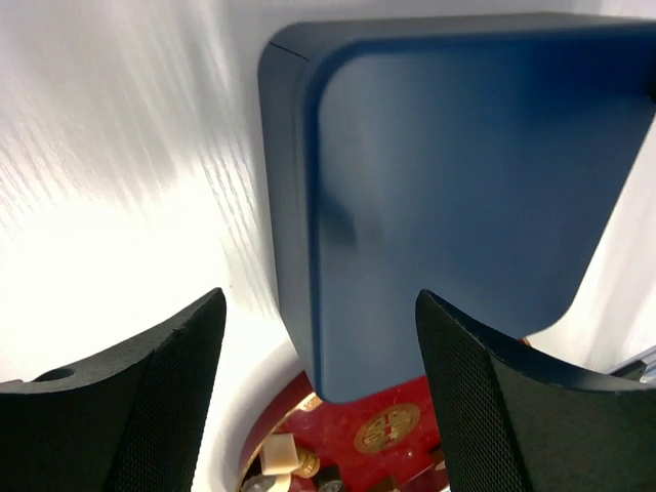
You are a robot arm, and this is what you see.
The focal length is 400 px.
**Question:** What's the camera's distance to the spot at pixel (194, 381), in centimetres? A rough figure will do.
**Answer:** 11 centimetres

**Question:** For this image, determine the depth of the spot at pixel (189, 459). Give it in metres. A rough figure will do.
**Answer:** 0.11 metres

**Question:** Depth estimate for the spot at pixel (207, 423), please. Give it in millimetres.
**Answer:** 285 millimetres

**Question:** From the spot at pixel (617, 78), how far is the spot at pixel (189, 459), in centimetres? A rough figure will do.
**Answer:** 22 centimetres

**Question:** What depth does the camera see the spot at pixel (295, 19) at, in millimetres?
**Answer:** 171 millimetres

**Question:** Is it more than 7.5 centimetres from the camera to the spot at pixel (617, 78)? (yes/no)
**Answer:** yes

